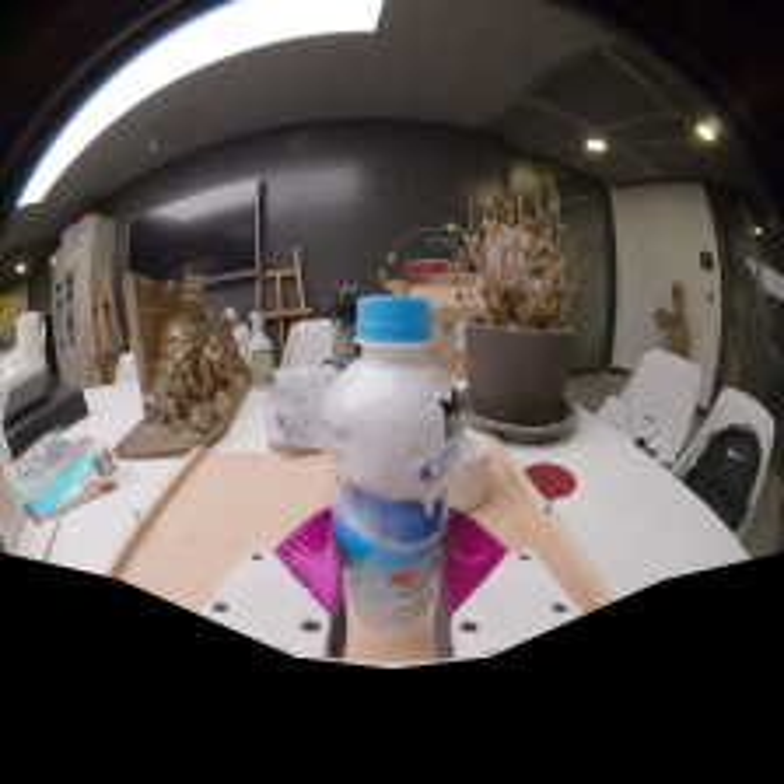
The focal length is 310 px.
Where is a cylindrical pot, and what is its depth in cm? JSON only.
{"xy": [519, 376], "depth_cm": 50.1}
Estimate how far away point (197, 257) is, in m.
2.045
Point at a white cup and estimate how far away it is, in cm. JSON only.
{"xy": [470, 481], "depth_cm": 34.7}
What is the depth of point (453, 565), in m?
0.094
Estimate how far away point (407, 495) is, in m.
0.101
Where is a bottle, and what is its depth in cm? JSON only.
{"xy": [393, 421], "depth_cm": 9.2}
